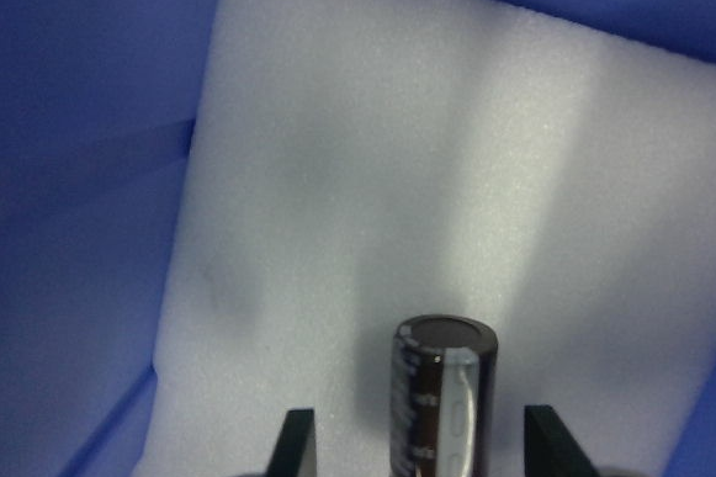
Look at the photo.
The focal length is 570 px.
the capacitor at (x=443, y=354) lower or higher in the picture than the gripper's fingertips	Higher
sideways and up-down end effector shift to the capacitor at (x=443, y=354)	Right 1 cm / up 2 cm
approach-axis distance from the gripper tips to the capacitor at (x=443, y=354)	1 cm
